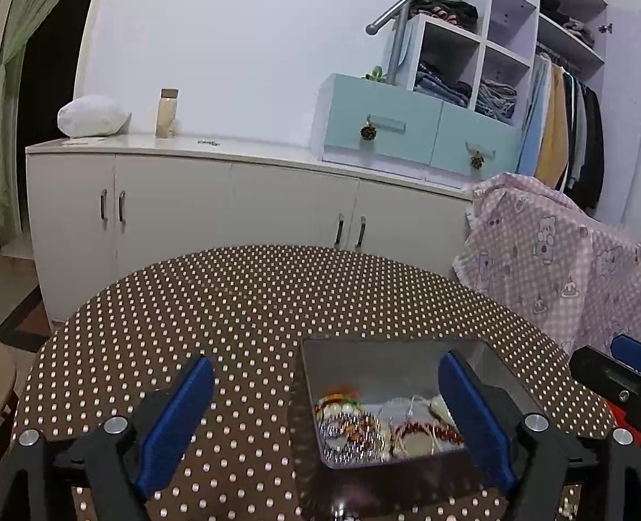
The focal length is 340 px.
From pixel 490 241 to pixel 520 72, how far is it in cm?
71.1

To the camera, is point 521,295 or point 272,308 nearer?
point 272,308

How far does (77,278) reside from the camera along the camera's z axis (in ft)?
3.18

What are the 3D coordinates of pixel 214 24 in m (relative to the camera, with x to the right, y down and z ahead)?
(-0.435, -0.960, 1.082)

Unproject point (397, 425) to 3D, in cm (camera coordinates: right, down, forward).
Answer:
(5.5, 11.7, 21.7)

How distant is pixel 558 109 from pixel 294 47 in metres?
1.06

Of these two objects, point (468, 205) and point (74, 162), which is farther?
point (468, 205)

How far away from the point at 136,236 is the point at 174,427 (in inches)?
40.36

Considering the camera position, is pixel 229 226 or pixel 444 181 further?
pixel 444 181

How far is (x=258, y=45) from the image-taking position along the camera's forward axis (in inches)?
45.07

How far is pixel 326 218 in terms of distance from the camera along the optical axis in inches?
39.32

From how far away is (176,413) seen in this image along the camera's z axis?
7.8 centimetres

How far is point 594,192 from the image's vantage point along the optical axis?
106.3 cm

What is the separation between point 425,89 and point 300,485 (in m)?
1.14

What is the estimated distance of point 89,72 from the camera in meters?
1.07

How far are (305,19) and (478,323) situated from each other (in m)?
1.31

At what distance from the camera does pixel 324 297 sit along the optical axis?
14.95 inches

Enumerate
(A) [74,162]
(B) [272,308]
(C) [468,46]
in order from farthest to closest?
(C) [468,46]
(A) [74,162]
(B) [272,308]

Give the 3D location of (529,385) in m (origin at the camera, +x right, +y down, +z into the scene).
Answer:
(0.210, 0.126, 0.277)

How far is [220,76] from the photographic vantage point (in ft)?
3.87

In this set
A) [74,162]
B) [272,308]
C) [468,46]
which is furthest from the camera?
[468,46]

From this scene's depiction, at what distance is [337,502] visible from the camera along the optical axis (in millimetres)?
133

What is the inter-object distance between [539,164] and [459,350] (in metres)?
1.12
